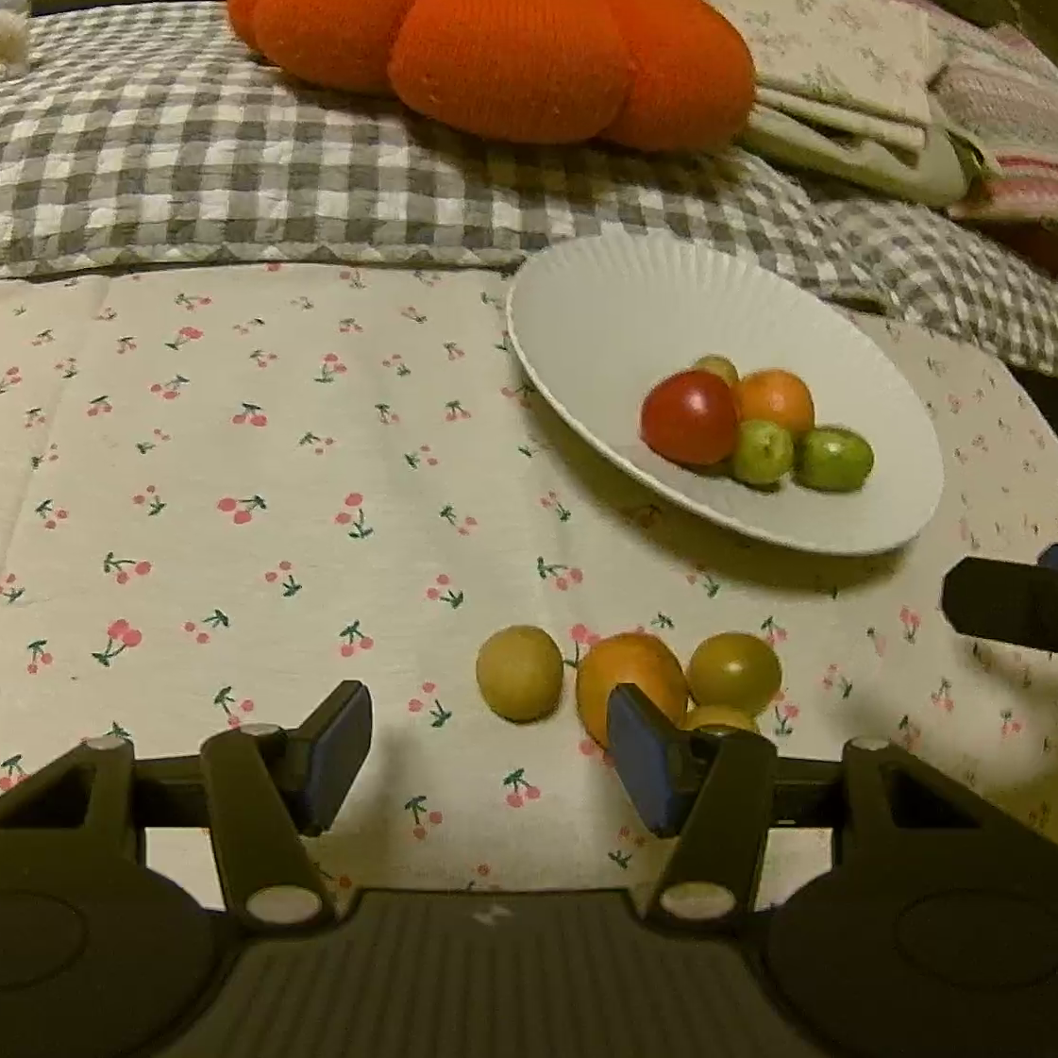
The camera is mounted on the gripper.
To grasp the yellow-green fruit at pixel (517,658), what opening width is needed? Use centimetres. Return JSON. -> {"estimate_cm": 2.5}
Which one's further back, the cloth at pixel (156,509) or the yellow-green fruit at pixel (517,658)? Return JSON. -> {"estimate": "cloth"}
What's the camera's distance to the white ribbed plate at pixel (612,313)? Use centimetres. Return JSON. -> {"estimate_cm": 33.0}
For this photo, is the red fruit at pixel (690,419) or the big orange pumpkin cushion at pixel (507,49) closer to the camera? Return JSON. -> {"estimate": "red fruit"}
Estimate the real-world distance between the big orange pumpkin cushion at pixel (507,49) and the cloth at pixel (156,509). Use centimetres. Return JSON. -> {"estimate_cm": 27.4}
